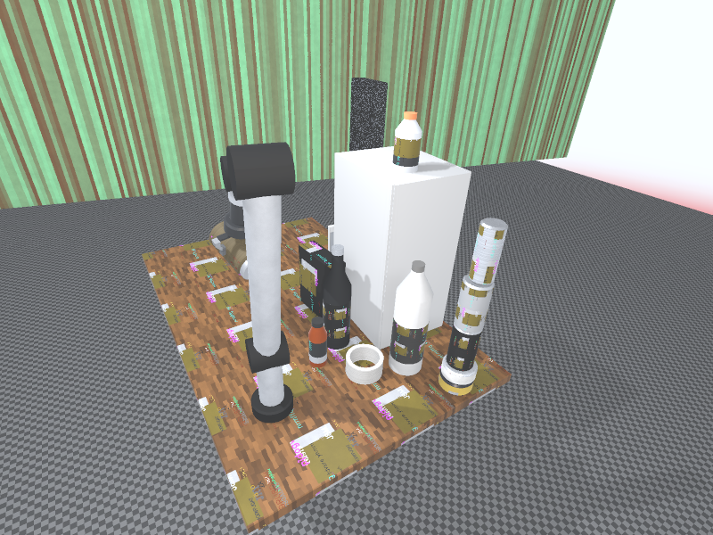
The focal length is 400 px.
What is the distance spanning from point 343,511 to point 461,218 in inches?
44.65

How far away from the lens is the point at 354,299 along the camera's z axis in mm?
1179

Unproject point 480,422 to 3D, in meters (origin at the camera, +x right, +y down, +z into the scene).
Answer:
(0.557, 0.693, 1.803)

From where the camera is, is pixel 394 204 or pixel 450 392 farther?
pixel 450 392

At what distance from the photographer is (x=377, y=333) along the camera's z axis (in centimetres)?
109.9

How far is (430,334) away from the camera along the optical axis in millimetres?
1182

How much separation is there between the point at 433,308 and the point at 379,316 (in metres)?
0.18

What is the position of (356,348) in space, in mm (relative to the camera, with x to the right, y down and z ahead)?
(1, 211, 1053)

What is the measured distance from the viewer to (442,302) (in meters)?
1.17

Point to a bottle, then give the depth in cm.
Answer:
(407, 144), 91.7 cm

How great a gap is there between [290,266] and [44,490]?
4.001ft

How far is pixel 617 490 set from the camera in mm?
1556

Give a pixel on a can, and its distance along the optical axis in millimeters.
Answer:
(472, 306), 858 millimeters

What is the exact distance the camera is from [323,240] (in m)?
1.67

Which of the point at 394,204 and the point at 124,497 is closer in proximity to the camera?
the point at 394,204

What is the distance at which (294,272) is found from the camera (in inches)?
56.90

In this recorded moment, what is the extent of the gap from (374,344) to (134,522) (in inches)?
42.83

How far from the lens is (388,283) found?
101.1 cm

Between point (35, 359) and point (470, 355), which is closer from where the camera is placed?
point (470, 355)
